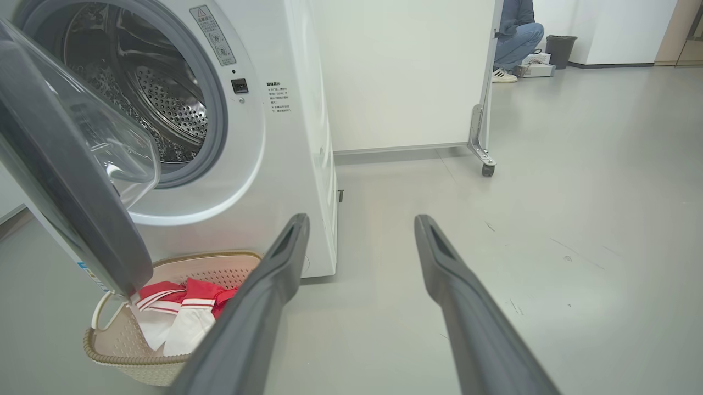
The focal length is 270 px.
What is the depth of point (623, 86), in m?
1.733
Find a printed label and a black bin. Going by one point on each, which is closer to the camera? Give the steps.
Printed label: pixel (279, 99), depth ≈ 36.3 cm
Black bin: pixel (560, 43), depth ≈ 225.2 cm
Comparison: 36.3 < 225.2
Closer: printed label
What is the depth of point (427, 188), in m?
0.864
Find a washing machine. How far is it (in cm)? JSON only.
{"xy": [199, 67], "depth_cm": 34.4}
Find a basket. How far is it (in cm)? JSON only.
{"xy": [116, 346], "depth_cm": 40.8}
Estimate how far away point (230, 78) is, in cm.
35.9
